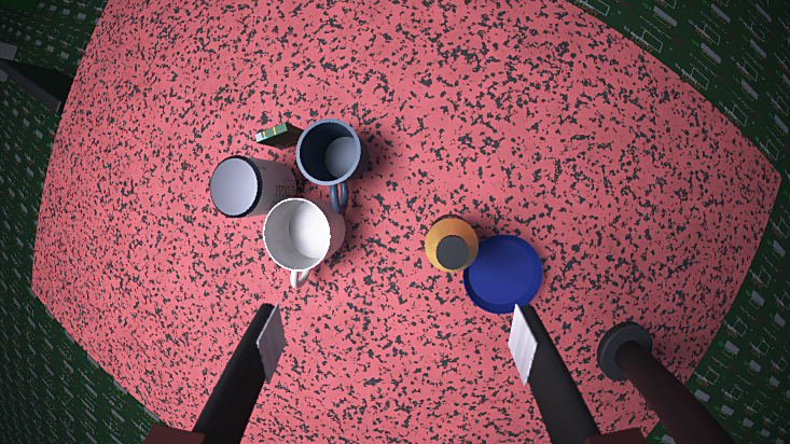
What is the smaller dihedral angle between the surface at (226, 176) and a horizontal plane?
0°.

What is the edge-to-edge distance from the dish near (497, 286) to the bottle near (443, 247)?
4mm.

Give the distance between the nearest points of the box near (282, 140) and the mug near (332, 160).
18mm.

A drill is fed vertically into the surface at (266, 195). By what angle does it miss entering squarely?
90°.

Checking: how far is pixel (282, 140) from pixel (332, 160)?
73mm.

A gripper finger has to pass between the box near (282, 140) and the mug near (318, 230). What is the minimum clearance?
78mm.

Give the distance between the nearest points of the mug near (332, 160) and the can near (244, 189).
37mm.

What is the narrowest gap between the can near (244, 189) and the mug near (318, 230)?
7mm.

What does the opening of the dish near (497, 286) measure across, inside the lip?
102mm.

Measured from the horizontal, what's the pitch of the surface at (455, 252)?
0°.

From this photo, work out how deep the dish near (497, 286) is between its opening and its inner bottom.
16mm.

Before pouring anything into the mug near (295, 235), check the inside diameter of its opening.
84mm.

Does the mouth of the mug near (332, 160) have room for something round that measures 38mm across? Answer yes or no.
Yes.

